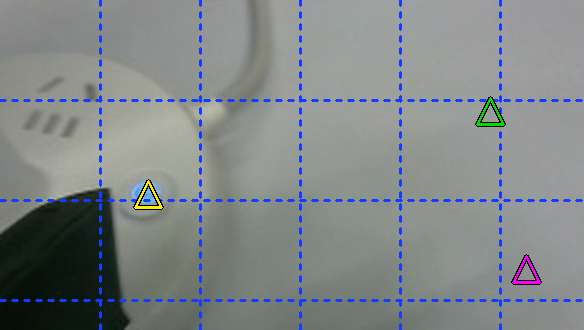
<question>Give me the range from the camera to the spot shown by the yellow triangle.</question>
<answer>Around 156 millimeters.</answer>
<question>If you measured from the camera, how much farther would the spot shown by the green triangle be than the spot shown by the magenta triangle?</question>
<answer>Around 35 millimeters.</answer>
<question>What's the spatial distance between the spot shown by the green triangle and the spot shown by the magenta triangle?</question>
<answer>Around 66 millimeters.</answer>
